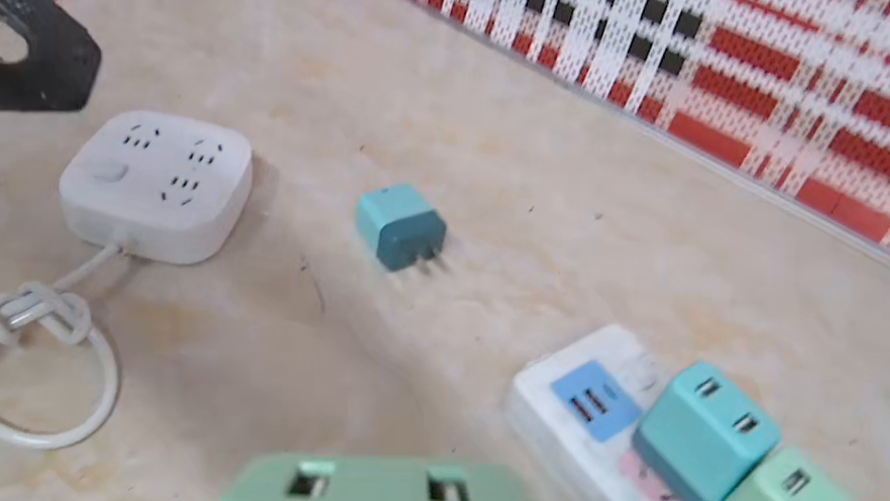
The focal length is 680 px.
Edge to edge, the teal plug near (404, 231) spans 47 millimeters.
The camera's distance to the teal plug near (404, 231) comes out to 402 millimeters.
